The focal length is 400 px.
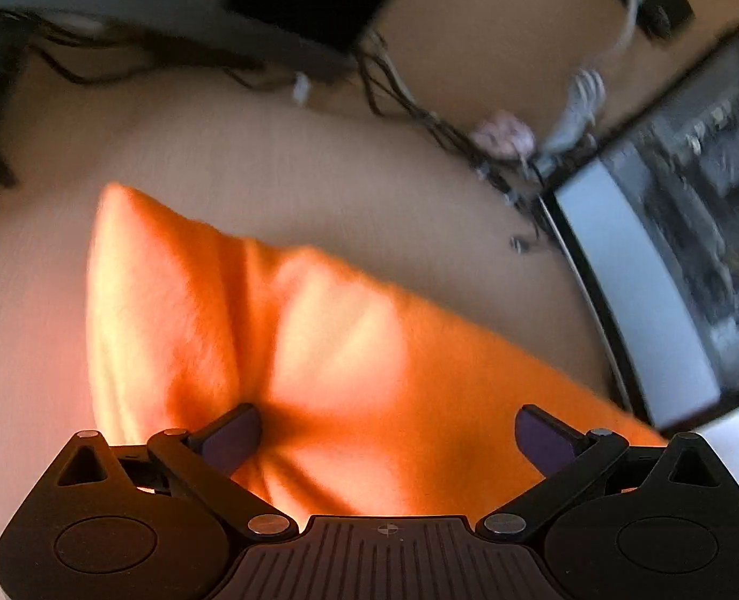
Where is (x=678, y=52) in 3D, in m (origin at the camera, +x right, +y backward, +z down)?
(0.420, -0.355, -0.351)

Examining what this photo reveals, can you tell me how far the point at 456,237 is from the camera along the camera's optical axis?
0.389 meters

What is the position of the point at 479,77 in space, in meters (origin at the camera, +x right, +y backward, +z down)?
(0.128, -0.420, -0.267)

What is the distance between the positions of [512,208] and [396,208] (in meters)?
0.231

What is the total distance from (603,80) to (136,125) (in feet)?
1.763

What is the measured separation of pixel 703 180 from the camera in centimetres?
32.5

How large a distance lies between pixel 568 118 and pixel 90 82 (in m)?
0.543

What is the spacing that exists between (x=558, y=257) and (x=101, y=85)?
545mm

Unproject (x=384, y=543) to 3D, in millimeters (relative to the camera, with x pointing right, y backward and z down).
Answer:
(2, -56, 38)

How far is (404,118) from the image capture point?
17.43 inches

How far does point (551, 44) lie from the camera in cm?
37.9

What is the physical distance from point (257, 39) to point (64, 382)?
0.194m

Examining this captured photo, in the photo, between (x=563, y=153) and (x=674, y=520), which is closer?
(x=674, y=520)

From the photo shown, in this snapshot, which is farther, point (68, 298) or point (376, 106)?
point (376, 106)

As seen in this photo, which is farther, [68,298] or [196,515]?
[68,298]

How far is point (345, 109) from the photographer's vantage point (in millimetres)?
399

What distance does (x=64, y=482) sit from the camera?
0.209 feet

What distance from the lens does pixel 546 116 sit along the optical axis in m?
0.475

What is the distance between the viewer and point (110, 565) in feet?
0.143

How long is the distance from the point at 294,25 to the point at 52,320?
0.629 ft

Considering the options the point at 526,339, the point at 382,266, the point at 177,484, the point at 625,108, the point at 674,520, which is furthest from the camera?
the point at 625,108

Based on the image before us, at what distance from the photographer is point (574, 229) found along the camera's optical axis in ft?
1.539

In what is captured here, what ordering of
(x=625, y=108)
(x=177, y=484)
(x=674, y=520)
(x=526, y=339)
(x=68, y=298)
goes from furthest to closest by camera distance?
(x=625, y=108)
(x=526, y=339)
(x=68, y=298)
(x=177, y=484)
(x=674, y=520)
